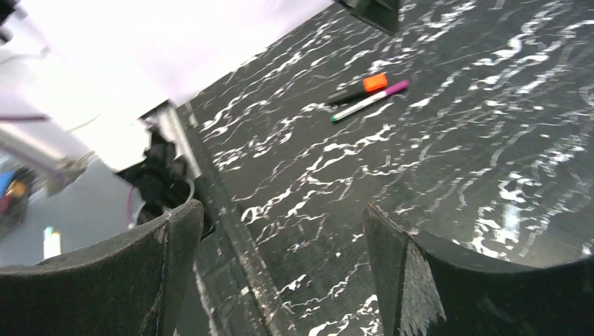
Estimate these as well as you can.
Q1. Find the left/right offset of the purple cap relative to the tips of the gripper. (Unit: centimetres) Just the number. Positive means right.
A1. 18.7

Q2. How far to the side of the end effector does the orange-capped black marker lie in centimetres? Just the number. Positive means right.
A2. 14.6

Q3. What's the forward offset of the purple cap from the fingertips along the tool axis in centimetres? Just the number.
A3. 35.3

